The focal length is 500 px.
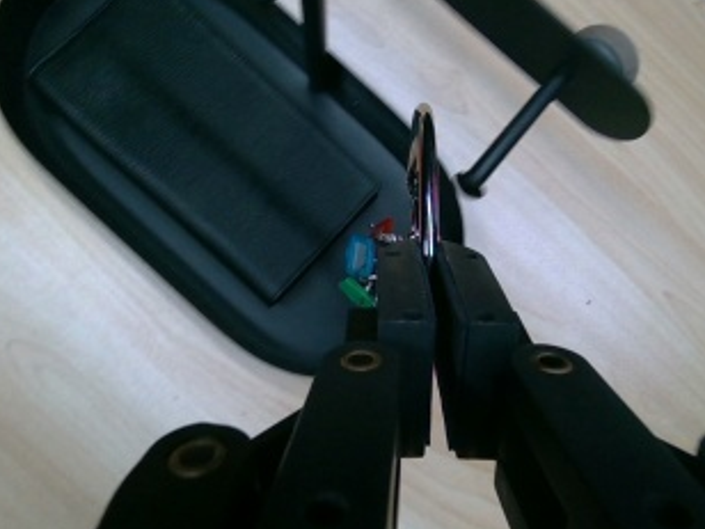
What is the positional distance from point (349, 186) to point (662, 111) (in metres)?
0.212

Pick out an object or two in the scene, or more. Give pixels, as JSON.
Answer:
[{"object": "thin silver metal key ring", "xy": [424, 179]}]

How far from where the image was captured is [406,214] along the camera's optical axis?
304mm

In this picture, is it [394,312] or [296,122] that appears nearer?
[394,312]

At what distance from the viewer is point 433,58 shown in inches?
12.17

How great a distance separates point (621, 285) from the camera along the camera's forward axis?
30.7 cm

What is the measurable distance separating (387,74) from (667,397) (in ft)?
0.890

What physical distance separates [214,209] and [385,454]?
26.5 cm

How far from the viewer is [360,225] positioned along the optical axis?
30.3cm

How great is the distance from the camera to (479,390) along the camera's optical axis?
8.0 cm

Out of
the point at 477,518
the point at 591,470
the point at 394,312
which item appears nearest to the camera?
the point at 591,470

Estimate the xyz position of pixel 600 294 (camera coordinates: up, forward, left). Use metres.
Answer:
(-0.019, 0.306, -0.159)

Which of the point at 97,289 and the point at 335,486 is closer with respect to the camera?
the point at 335,486

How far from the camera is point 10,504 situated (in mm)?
292

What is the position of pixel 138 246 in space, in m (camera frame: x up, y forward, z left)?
(0.011, 0.299, 0.125)

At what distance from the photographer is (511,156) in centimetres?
30.9

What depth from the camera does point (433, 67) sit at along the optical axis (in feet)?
1.014

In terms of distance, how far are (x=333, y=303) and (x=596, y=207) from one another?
178 mm
